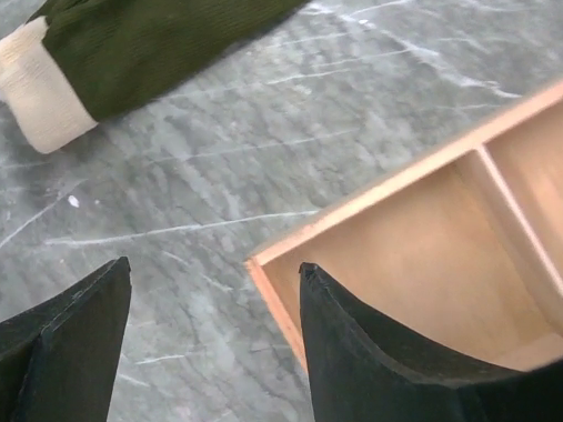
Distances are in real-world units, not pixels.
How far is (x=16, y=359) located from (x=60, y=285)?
23.6 centimetres

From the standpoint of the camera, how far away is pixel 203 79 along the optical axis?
0.270 metres

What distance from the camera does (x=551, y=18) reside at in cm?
25.4

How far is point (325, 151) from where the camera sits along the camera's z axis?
267 millimetres

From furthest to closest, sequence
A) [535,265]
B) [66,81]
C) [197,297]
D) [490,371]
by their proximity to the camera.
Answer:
[197,297] → [66,81] → [535,265] → [490,371]

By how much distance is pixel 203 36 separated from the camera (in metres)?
0.251

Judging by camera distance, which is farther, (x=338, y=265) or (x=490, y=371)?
(x=338, y=265)

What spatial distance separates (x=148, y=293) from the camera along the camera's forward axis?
0.924 ft

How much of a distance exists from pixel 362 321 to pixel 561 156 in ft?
0.673

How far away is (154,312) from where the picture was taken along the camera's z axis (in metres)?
0.282

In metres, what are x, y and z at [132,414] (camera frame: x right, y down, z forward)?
(-0.092, 0.126, 0.288)

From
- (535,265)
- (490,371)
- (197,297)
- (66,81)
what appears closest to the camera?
(490,371)

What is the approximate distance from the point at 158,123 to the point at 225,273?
9.5 cm

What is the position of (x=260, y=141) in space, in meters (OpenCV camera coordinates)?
(-0.012, -0.039, 0.270)

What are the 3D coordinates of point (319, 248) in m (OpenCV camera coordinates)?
(0.020, 0.020, 0.268)

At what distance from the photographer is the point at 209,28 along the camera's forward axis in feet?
0.819

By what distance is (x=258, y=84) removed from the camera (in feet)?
0.879

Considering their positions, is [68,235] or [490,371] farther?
[68,235]

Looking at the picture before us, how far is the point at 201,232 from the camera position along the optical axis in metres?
0.276

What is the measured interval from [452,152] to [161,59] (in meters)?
0.154

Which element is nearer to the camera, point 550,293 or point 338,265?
point 550,293

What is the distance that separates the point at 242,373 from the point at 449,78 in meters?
0.198

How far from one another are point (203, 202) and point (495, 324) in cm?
16.9
